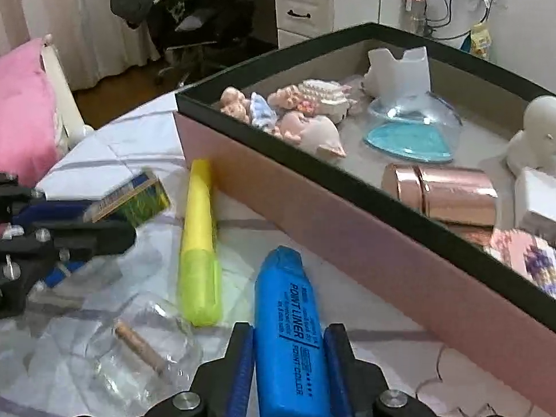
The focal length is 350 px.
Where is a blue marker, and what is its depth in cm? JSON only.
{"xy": [292, 377], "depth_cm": 9.9}
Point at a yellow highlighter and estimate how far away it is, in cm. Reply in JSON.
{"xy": [199, 268], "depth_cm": 15.7}
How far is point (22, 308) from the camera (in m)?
0.099
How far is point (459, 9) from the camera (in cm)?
101.6
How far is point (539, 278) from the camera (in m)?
0.137
